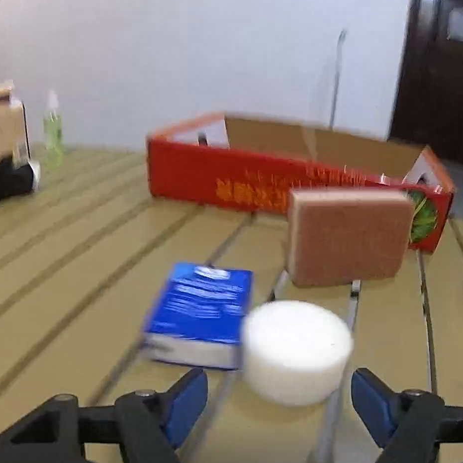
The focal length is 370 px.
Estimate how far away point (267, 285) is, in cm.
28.3
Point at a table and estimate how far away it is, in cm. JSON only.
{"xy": [35, 270], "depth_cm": 26.2}
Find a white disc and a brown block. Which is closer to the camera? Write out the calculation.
White disc: at (296, 344), depth ≈ 18.4 cm
Brown block: at (348, 235), depth ≈ 27.8 cm
Comparison: 18.4 < 27.8
Answer: white disc
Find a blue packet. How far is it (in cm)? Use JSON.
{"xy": [201, 312], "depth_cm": 20.5}
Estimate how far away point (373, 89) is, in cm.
134.6
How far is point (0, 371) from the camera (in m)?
0.17
